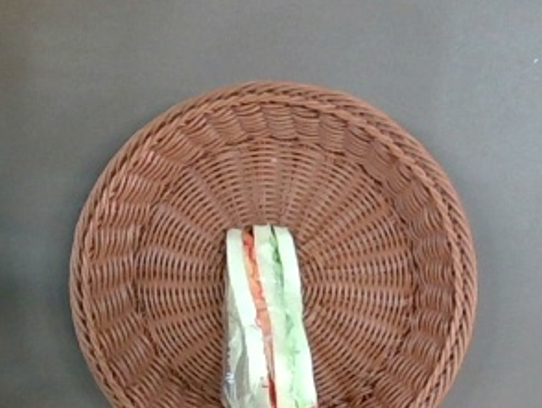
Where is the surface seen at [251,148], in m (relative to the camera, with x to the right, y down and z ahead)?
(-0.015, -0.041, 0.550)

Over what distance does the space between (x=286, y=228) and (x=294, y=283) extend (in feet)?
0.207

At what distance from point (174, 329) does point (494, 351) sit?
0.835 feet

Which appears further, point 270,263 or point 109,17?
point 109,17

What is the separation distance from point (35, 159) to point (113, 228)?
0.306 feet

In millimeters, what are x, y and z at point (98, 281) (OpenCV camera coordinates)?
(-129, 58, 533)

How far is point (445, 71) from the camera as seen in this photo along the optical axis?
54.8 cm

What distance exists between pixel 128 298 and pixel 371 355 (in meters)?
0.195

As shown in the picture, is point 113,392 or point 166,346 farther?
point 166,346

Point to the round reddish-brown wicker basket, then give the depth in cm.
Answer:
(133, 218), 55.0 cm

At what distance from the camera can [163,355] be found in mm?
560

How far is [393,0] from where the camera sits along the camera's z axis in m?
0.549

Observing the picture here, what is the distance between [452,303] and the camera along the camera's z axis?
0.505 metres

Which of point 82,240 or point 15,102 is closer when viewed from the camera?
point 82,240

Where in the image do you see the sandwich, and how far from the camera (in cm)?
[270, 325], 47.6 cm

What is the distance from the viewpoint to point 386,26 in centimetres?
55.0

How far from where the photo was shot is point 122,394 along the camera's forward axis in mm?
522

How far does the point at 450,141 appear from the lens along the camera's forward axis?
55.0 cm

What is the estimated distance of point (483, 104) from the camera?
54.7 centimetres
